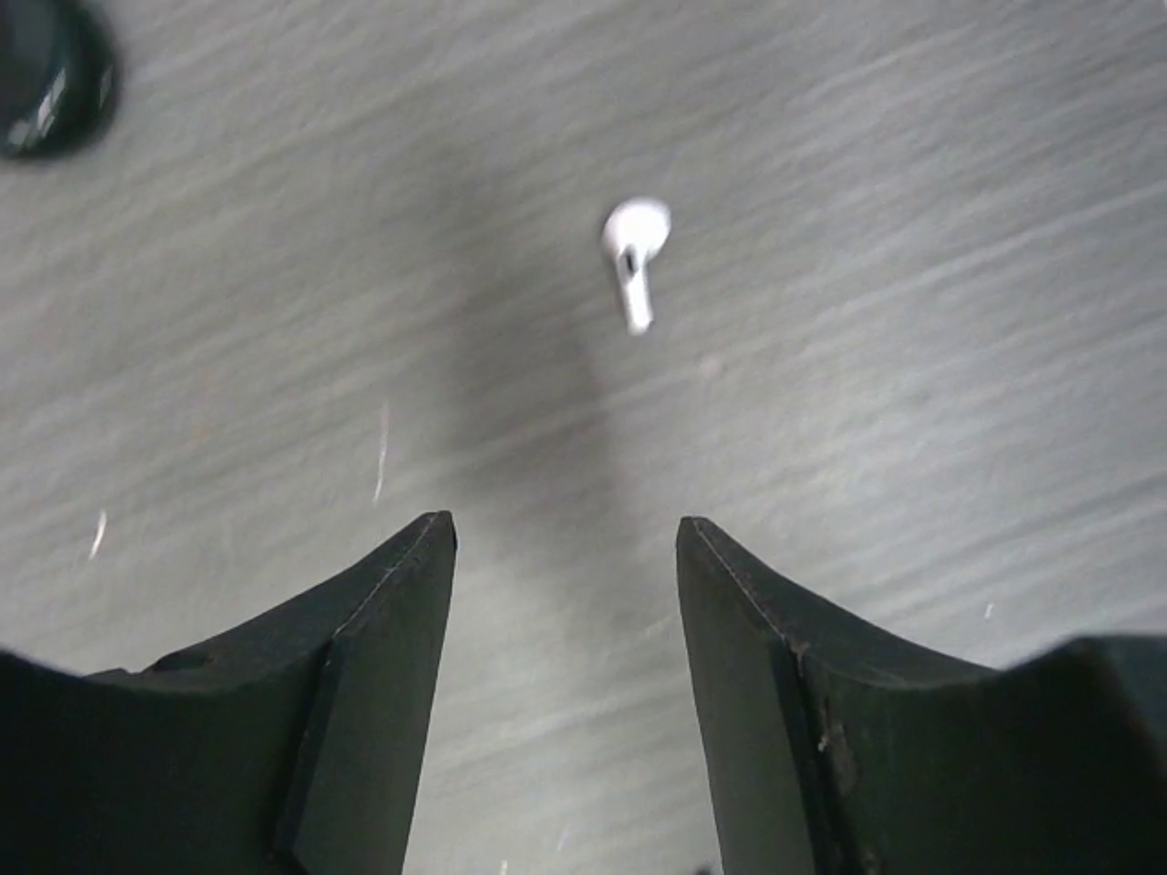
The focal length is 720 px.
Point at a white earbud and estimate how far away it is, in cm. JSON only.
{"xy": [639, 226], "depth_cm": 19.1}
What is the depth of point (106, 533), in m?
0.215
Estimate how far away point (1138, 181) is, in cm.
19.0
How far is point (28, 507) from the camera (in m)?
0.213
